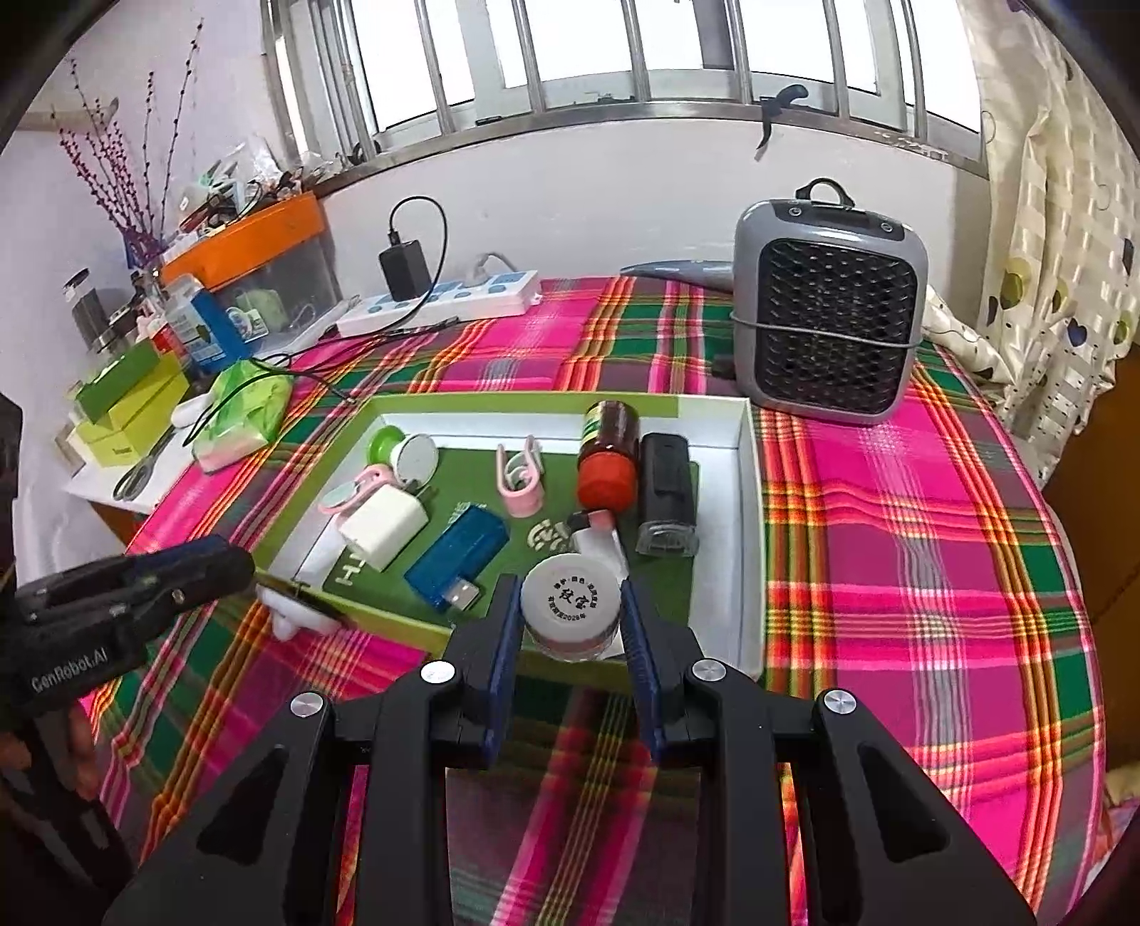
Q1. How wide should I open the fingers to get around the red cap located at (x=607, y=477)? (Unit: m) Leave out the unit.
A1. 0.027

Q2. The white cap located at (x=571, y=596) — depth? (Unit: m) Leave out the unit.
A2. 0.111

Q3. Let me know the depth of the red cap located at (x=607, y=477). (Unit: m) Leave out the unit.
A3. 0.200

